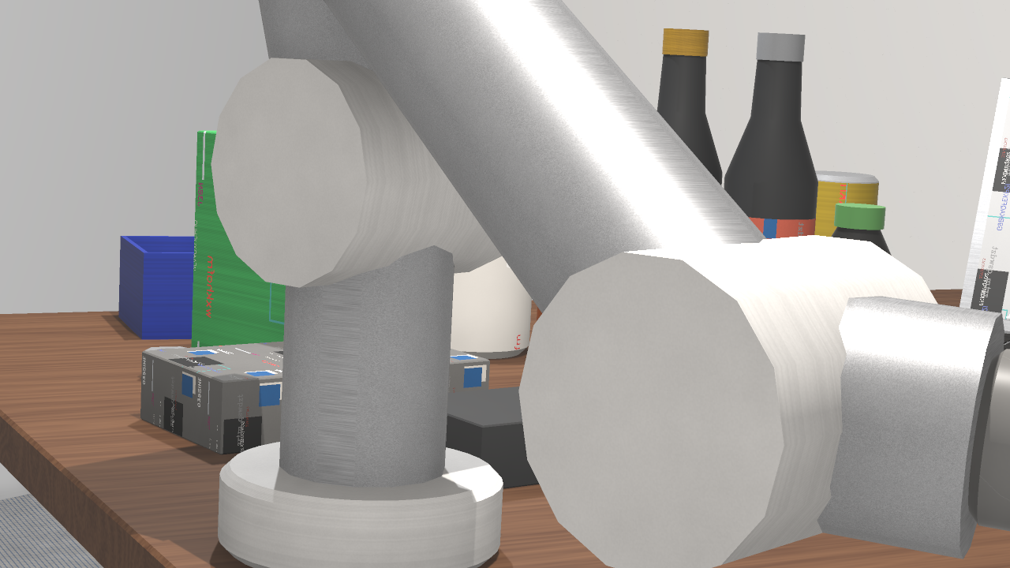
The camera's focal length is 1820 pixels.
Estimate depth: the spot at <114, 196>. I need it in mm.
about 3904mm

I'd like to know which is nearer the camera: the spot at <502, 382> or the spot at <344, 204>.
the spot at <344, 204>

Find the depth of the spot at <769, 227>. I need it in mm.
about 1149mm

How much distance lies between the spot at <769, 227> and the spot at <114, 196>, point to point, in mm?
about 2937mm

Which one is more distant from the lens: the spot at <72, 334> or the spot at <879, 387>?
the spot at <72, 334>

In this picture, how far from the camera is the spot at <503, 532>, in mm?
about 818mm

